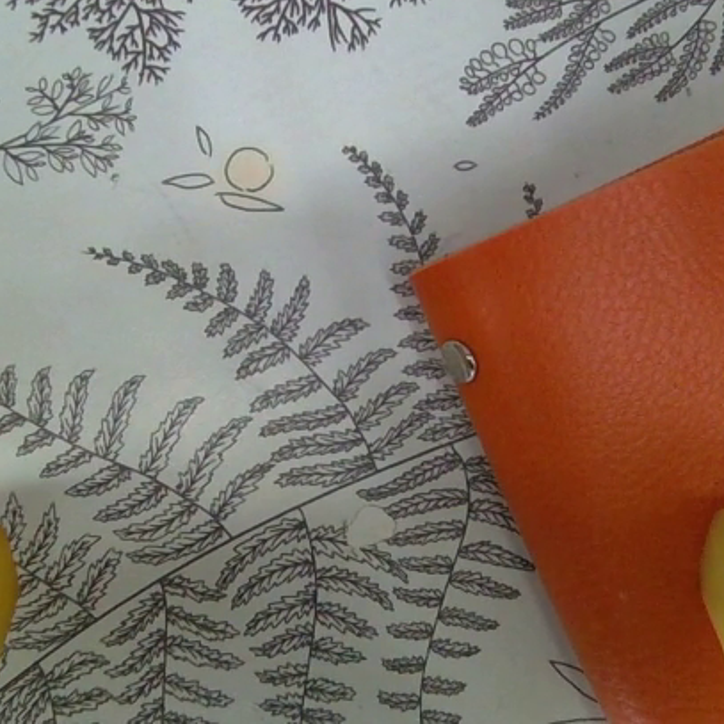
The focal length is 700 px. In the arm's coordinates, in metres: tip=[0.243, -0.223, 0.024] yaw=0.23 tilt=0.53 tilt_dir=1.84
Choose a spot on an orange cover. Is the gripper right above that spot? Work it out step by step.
Orange cover: pixel (687, 337)
Spot straight below the gripper: (358, 529)
Gap right in the image ≈ 0.044 m
Gap up in the image ≈ 0.029 m
Image right, in the arm's axes = (cos(yaw), sin(yaw)) = (cos(0.23), sin(0.23)) = (0.974, 0.228)
Image up, in the arm's axes = (-sin(yaw), cos(yaw)) = (-0.228, 0.974)
Move = gap right · image right + gap up · image up = 0.044 · (0.974, 0.228) + 0.029 · (-0.228, 0.974) = (0.036, 0.038) m
New position = tip + move = (0.243, -0.223) + (0.036, 0.038) = (0.279, -0.185) m
Length of the move = √(0.036² + 0.038²) = 0.052 m
Lined up (within 0.02 m)? 0.052 ≥ 0.02, so no
